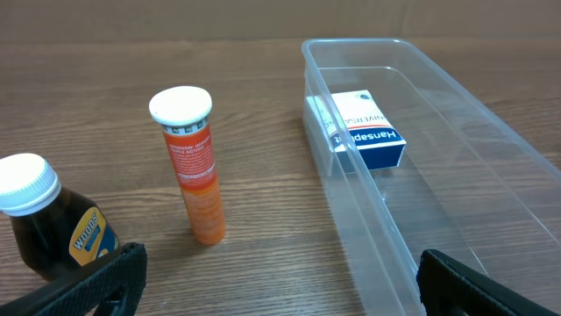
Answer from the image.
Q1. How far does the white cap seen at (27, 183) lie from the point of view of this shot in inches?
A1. 5.7 inches

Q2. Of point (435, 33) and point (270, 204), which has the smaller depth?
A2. point (270, 204)

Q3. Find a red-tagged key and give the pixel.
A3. not in view

